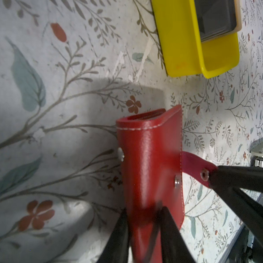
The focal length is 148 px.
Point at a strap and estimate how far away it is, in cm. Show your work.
Pixel: (191, 161)
Edges: (192, 176), (201, 158)
Size in pixels = √((201 - 192)² + (176 - 158)²) = 20 px
Real size ≈ 1.8 cm
Distance = focal length · real size / size in pixels = 148 · 1.8 / 20 = 13.3 cm
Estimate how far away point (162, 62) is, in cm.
14.1
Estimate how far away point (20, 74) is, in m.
0.073
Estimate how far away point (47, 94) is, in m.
0.080
